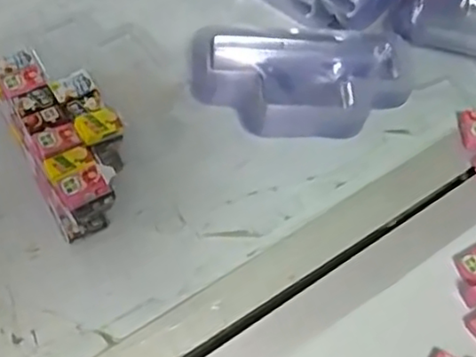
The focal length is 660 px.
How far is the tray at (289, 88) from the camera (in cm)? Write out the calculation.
Opposite edges: (191, 83), (411, 90)
True size ~ 14.2 cm
Size in pixels = sqrt((411 - 191)**2 + (90 - 83)**2) = 220 px
Depth = focal length * true size / size in pixels = 660 * 14.2 / 220 = 42.6 cm
